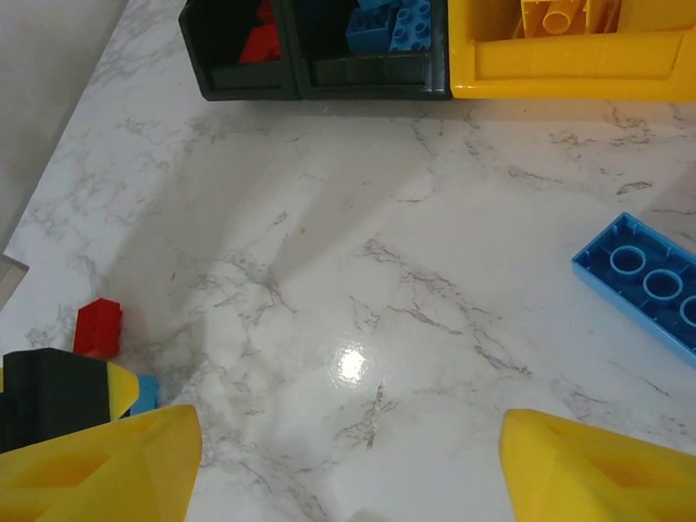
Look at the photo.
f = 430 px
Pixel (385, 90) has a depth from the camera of 27.4 centimeters.
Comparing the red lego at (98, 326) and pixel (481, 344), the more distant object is the red lego at (98, 326).
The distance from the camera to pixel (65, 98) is 65.2 centimeters.
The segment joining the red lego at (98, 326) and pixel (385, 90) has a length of 29.9 centimeters.
